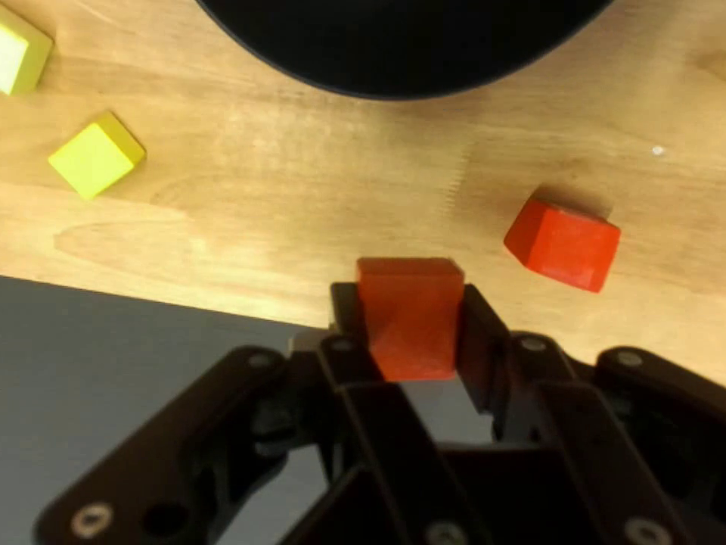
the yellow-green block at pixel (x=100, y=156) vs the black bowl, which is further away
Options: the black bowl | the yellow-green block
the yellow-green block
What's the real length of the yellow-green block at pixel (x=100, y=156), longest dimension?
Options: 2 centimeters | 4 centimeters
4 centimeters
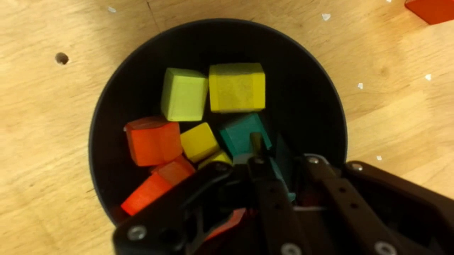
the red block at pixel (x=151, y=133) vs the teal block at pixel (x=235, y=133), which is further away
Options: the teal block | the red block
the teal block
